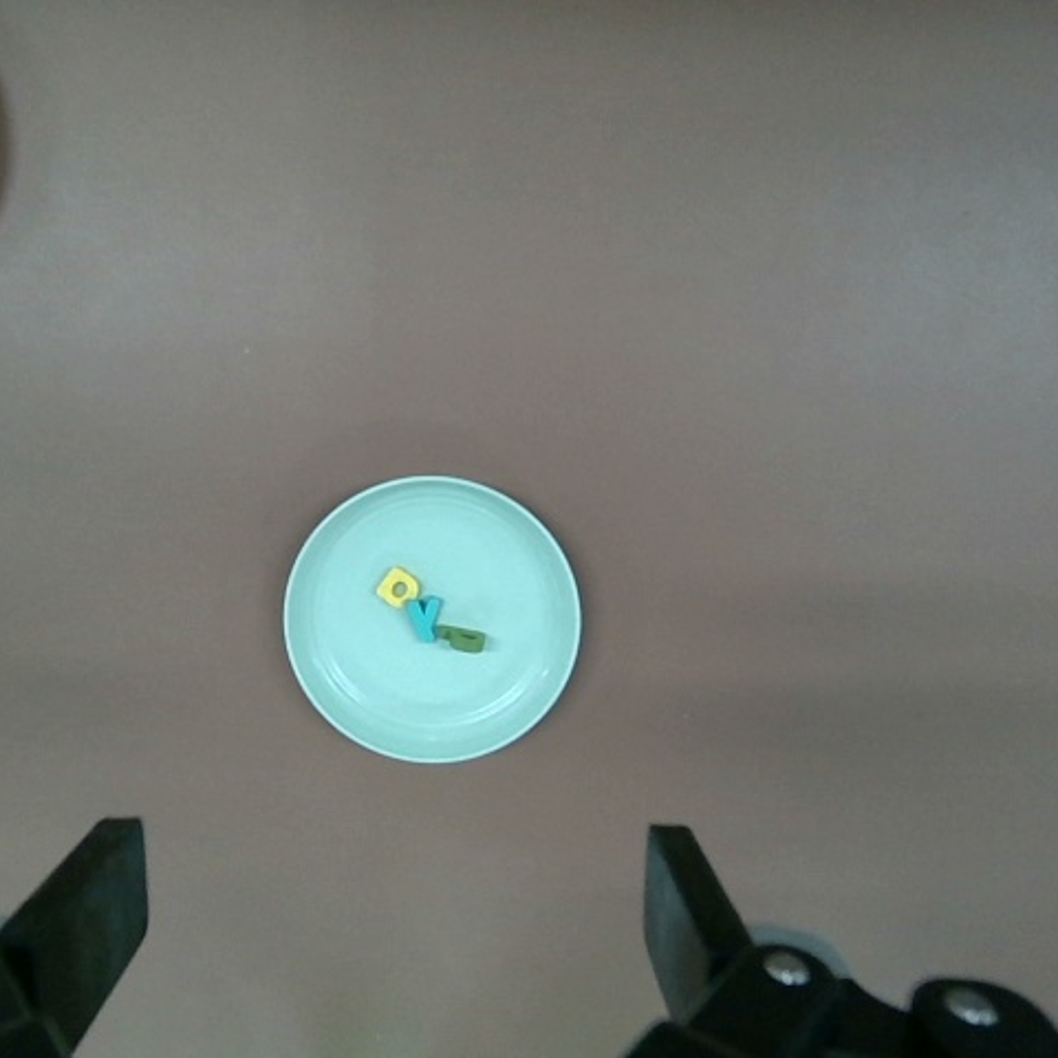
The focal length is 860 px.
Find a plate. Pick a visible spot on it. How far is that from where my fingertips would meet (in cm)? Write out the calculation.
Where the fingertips would meet: pixel (403, 843), depth ~ 16.4 cm
Plate: pixel (426, 704), depth ~ 60.3 cm
Forward = object depth - fingertip depth = 60.3 - 16.4 = 43.9 cm
Right of the fingertips ~ -1.2 cm
Down from the fingertips ~ 6.1 cm
Straight-line distance = sqrt(forward**2 + right**2 + down**2) = sqrt(43.9**2 + (-1.2)**2 + 6.1**2) = 44.3 cm
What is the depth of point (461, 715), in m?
0.602
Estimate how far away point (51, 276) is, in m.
0.569
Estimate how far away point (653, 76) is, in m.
0.533
